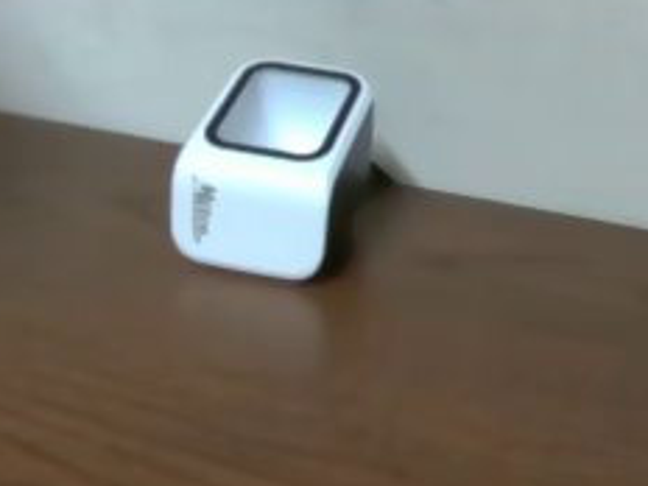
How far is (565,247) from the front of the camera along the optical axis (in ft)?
1.849

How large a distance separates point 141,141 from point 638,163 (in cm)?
35.7

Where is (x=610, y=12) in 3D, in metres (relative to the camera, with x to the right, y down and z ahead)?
(0.174, -0.140, 0.542)

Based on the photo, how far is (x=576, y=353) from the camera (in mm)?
450

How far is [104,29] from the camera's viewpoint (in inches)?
26.72

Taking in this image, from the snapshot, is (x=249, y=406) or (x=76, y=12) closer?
(x=249, y=406)

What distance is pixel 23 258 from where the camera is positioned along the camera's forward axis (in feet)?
1.732

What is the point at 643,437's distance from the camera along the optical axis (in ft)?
1.272

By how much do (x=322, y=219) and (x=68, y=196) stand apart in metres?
0.193

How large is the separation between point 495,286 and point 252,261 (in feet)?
0.449

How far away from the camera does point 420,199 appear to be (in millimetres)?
620

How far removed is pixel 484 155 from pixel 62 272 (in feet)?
0.901

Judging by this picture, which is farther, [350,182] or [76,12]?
[76,12]

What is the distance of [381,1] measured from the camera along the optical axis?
0.594m

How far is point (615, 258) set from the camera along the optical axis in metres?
0.549

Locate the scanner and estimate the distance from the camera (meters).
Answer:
(272, 174), 0.495 meters

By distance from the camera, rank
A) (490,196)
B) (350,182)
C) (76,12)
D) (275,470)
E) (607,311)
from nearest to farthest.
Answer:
(275,470) → (607,311) → (350,182) → (490,196) → (76,12)

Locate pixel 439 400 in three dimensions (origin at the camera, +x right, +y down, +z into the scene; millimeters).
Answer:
(54, 73, 412)
